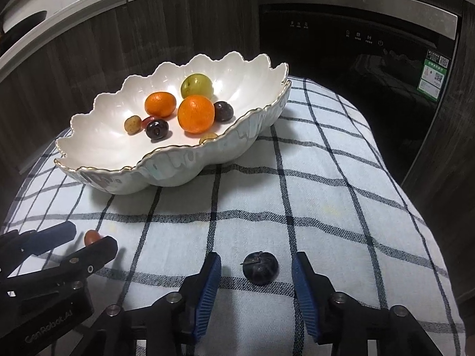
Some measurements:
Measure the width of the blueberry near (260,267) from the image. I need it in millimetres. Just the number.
23
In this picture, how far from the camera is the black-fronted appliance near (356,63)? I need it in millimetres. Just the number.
351
